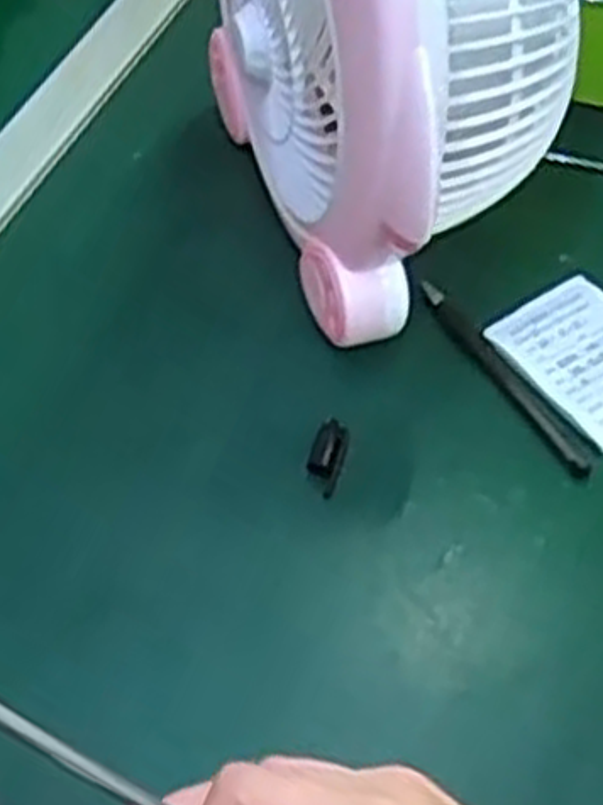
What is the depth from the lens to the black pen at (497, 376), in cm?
62.4
